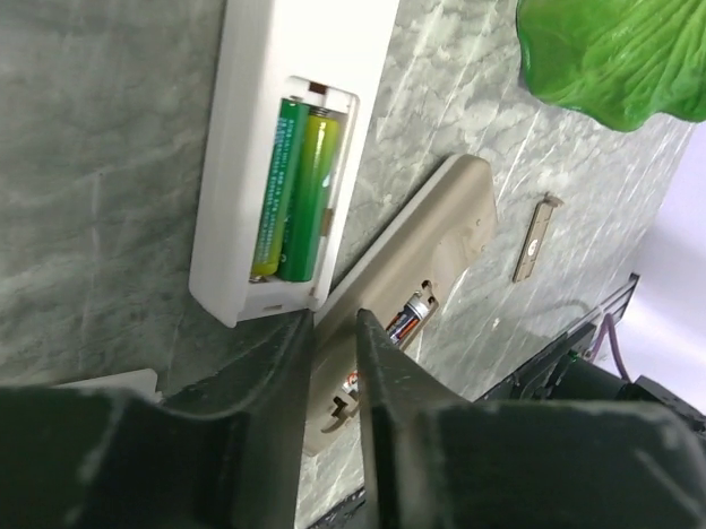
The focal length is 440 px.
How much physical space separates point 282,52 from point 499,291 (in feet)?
0.758

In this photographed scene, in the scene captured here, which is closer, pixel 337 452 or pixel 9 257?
pixel 9 257

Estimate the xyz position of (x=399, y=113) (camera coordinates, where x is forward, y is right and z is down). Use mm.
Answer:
(154, 16, -53)

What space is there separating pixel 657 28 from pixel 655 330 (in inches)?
24.87

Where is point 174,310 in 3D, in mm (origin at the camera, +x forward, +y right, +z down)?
(121, -49, 13)

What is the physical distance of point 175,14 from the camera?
93 millimetres

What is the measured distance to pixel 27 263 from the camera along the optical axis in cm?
9.2

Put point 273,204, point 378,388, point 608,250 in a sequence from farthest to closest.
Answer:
1. point 608,250
2. point 273,204
3. point 378,388

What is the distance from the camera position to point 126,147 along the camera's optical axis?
9.6cm

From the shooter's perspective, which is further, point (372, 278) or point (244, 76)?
point (372, 278)

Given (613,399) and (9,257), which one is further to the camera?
(613,399)

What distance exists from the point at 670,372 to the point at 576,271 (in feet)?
1.300

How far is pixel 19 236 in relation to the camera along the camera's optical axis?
0.089 meters

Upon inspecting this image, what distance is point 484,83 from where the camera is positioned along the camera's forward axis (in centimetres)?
18.3

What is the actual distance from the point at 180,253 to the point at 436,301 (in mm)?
103

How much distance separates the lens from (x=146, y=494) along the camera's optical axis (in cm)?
3.5

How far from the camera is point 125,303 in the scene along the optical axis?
11.0cm

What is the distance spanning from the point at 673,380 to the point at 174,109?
78.1 centimetres

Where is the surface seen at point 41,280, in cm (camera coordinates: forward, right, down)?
(9.5, -6.7, 0.4)

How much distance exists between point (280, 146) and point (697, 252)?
68.8 cm

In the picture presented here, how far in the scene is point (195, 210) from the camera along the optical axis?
113 millimetres

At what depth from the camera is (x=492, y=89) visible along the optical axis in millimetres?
189

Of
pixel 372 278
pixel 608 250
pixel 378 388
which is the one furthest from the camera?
pixel 608 250
